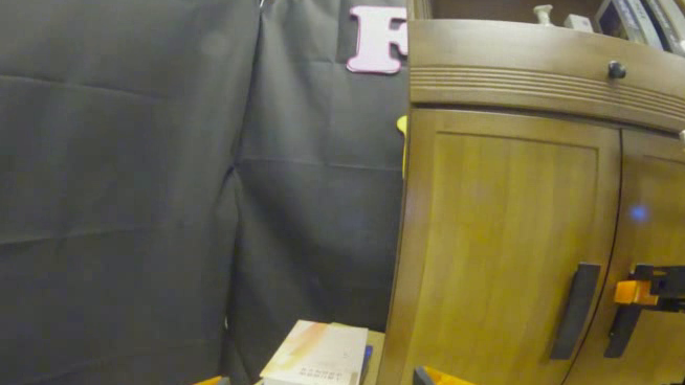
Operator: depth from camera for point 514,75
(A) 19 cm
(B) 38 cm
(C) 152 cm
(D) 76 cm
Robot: B
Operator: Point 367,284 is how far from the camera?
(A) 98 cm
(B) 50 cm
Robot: A
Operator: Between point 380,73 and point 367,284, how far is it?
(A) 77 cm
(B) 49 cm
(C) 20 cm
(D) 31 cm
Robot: A
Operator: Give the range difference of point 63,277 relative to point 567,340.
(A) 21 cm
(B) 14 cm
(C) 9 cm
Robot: A
